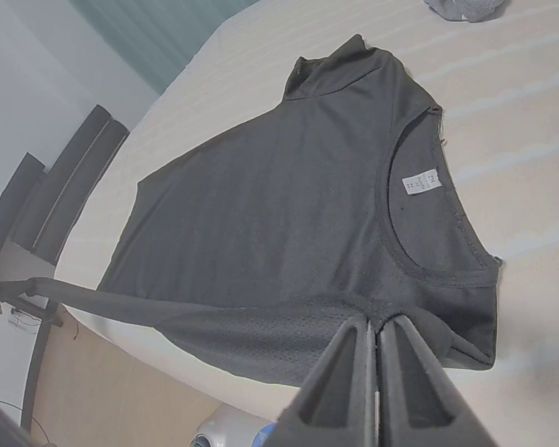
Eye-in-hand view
i need the depth for point column 306, row 225
=> 292 mm.
Which is further off, point column 194, row 10 or point column 483, row 327?
=> Point column 194, row 10.
Do you think point column 406, row 128 or point column 517, row 285 is closer to the camera?
=> Point column 517, row 285.
How much distance separates the camera from point column 179, row 278?
=> 386 mm.
Give the depth of point column 180, row 210 relative to the camera.
=> 479 mm.
